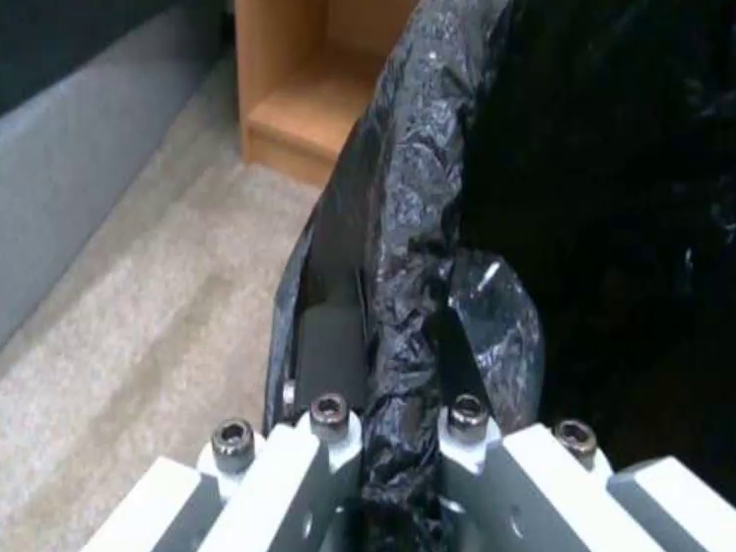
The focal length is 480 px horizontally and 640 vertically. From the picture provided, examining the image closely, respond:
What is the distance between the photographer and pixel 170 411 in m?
0.52

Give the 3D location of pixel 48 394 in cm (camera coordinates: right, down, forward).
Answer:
(-35.8, 10.0, 50.9)

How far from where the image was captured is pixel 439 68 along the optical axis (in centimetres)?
11.2

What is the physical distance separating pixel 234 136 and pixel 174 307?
33.3 centimetres

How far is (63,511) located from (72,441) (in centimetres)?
6.1

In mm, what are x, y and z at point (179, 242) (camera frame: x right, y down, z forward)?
(-273, -36, 679)

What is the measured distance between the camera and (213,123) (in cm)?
87.2

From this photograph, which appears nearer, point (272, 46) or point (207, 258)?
point (207, 258)

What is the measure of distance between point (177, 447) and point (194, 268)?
0.713 ft

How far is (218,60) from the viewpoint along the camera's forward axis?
100.5 cm

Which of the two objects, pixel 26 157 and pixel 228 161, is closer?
pixel 26 157

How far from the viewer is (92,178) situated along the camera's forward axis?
2.081 feet

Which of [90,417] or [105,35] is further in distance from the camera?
[105,35]

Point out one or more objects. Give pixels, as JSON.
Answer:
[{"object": "crinkled black bag", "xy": [415, 226]}]

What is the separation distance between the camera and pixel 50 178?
1.840 ft

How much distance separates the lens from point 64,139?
0.57 meters

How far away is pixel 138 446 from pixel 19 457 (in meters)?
0.12

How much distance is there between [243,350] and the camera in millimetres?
582
